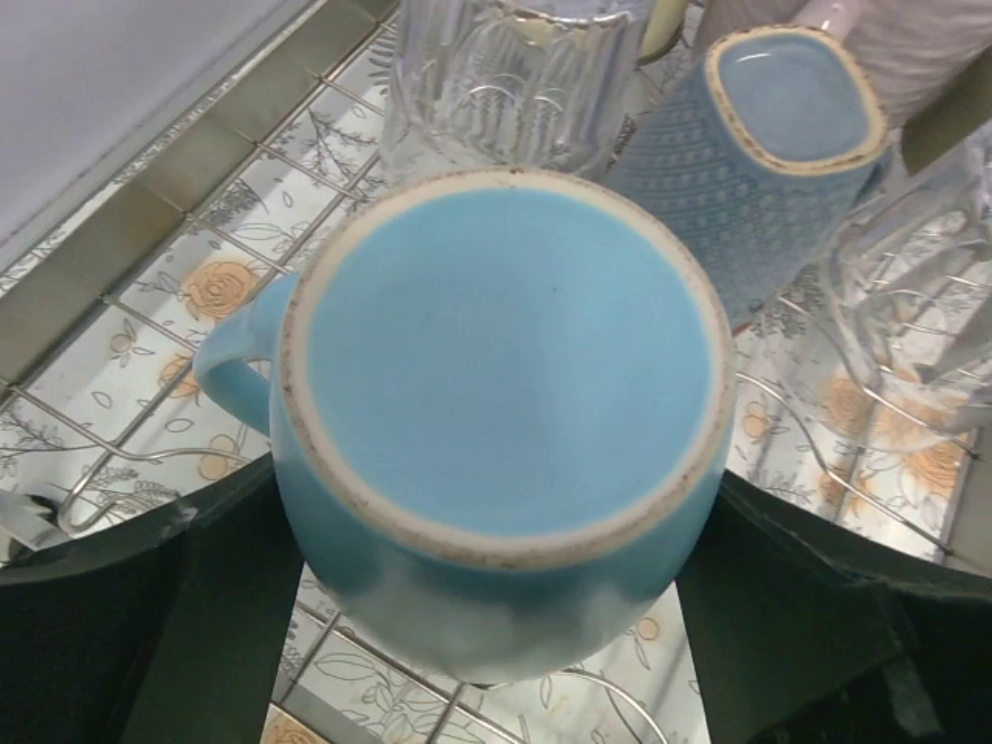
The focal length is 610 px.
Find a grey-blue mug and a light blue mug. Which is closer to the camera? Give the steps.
Grey-blue mug: at (763, 148), depth ≈ 13.2 cm
Light blue mug: at (498, 402), depth ≈ 7.3 cm
Comparison: 7.3 < 13.2
Closer to the camera: light blue mug
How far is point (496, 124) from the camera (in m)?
0.17
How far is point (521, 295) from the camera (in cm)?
7.8
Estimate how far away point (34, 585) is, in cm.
6.1
